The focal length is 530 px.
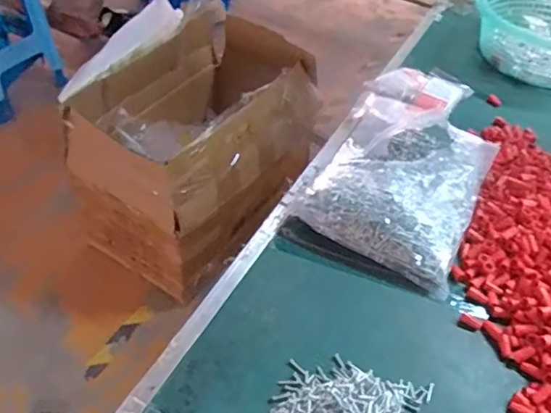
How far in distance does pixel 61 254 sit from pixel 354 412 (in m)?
1.290

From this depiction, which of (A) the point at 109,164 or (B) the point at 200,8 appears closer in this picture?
(A) the point at 109,164

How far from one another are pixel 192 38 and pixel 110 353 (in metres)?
0.916

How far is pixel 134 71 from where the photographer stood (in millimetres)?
1433

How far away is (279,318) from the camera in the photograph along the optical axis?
0.575 meters

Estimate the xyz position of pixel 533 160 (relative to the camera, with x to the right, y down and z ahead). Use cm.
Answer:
(35.2, -6.3, 72.5)

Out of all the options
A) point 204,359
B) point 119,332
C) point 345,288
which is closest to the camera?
point 204,359

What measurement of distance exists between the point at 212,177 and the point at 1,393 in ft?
2.363

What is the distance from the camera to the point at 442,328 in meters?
0.570

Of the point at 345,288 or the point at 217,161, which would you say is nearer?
the point at 345,288

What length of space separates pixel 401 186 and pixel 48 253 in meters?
1.226

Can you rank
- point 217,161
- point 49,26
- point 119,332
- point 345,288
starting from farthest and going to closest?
1. point 49,26
2. point 119,332
3. point 217,161
4. point 345,288

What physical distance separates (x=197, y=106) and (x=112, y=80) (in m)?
0.406

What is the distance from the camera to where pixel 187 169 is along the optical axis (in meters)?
1.161

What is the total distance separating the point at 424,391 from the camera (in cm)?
51.8

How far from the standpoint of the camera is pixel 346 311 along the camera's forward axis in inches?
22.68

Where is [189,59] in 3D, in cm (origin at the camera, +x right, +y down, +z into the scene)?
(-26.2, -44.8, 161.9)

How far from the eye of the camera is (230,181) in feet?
4.216

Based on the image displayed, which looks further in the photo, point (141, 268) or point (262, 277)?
point (141, 268)

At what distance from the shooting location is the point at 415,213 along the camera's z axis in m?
0.614

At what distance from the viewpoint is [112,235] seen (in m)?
1.440

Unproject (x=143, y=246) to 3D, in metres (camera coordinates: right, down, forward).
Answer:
(-0.341, 0.104, 1.374)

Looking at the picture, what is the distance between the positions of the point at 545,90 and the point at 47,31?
1785mm
